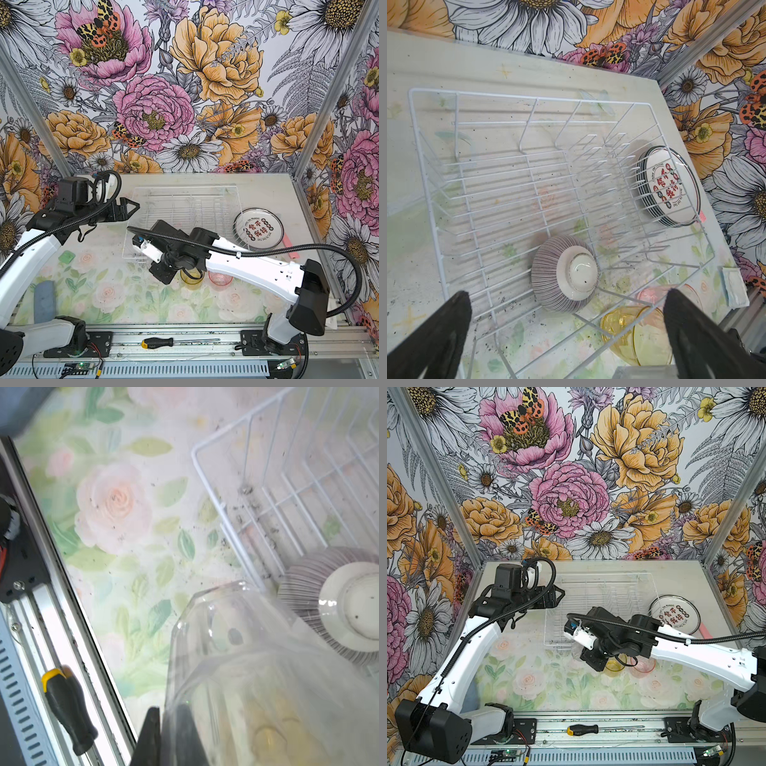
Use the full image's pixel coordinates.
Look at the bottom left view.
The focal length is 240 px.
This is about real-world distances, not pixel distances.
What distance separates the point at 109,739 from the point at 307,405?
0.447m

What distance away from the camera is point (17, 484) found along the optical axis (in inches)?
11.97

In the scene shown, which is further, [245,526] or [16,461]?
[16,461]

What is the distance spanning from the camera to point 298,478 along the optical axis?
0.295 meters

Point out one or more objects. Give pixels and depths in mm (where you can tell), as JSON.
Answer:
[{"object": "clear tumbler", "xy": [239, 640]}, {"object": "black-and-yellow screwdriver", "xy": [69, 709], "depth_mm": 254}]

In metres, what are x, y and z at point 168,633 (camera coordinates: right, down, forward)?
(-0.027, 0.065, 0.280)

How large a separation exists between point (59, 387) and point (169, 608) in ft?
1.071

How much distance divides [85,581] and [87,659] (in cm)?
9.1

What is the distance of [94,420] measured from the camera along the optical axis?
1.031 feet

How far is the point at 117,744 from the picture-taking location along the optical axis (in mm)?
273

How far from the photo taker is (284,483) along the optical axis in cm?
29.5

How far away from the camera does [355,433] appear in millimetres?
299

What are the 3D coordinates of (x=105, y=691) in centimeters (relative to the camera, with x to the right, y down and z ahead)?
(-10.6, 13.4, 27.8)

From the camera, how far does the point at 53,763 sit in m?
0.265

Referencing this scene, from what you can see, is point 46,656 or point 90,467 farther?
point 90,467

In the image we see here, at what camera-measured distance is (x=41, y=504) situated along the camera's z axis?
30.4cm

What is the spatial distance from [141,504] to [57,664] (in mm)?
218

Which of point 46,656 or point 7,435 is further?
point 7,435
